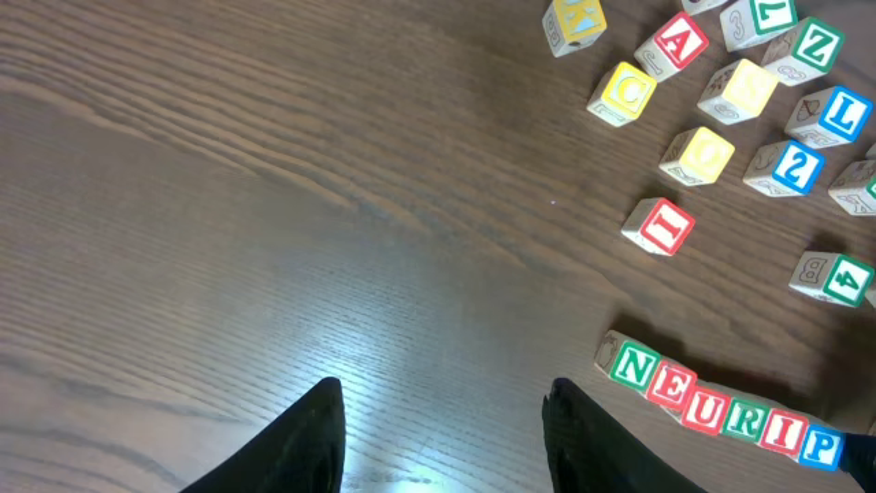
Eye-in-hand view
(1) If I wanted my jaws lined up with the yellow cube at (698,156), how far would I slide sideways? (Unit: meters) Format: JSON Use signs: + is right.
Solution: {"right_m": 0.177}
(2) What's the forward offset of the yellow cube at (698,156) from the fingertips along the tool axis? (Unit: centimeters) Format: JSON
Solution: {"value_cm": 22.9}
